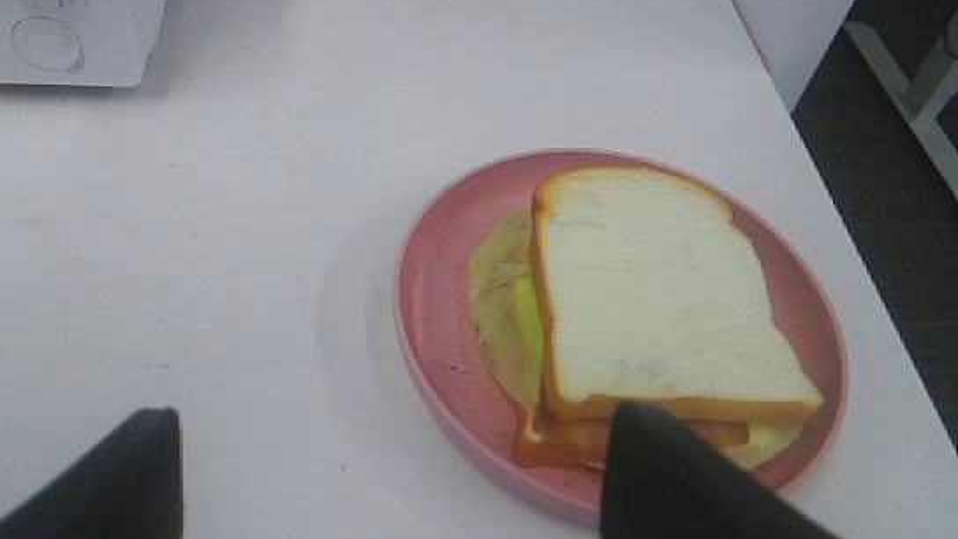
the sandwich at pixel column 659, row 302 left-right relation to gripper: right
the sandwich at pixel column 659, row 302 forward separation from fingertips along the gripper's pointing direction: 0.245 metres
